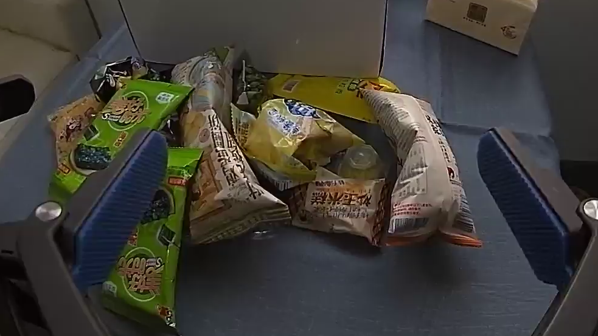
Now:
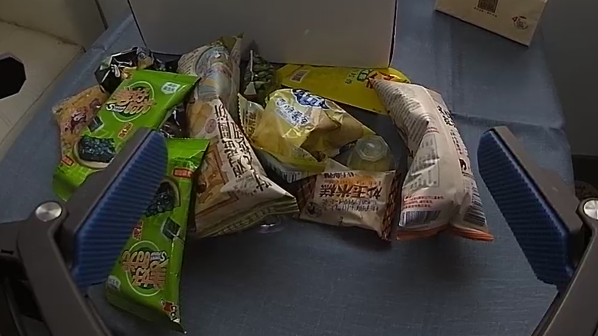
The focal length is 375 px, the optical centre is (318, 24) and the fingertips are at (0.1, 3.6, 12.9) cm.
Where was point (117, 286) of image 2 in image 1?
[114, 291]
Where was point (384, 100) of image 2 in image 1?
[373, 109]
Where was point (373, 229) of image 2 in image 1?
[364, 236]
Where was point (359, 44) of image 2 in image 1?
[351, 53]
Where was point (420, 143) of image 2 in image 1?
[409, 152]
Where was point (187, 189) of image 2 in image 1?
[182, 197]
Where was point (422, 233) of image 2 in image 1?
[411, 239]
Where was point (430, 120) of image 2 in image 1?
[418, 129]
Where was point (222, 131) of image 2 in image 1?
[216, 140]
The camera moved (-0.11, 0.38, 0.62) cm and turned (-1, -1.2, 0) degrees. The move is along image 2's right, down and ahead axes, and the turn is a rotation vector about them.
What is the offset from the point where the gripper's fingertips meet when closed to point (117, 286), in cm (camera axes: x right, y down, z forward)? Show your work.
Match in image 1: (114, 291)
Lens distortion: too large to triangulate
Estimated depth ~ 19.0 cm
Right of the camera ~ -14.4 cm
Down from the camera ~ 18.8 cm
Offset = (right, down, depth) - fingertips = (-14.4, 18.8, 19.0) - (0.1, 3.6, 12.9) = (-14.5, 15.2, 6.1) cm
Between the fingers? no
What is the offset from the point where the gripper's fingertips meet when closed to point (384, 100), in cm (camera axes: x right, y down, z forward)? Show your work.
Match in image 1: (373, 109)
Lens distortion: small
Corrected for the turn = (373, 109) rotated by (1, 1.2, 0) degrees = (381, 102)
Shift in x = 381 - 384 = -3 px, too small to triangulate
Estimated depth ~ 31.8 cm
Right of the camera ~ 5.7 cm
Down from the camera ~ 6.7 cm
Offset = (right, down, depth) - fingertips = (5.7, 6.7, 31.8) - (0.1, 3.6, 12.9) = (5.6, 3.1, 18.9) cm
Between the fingers? no
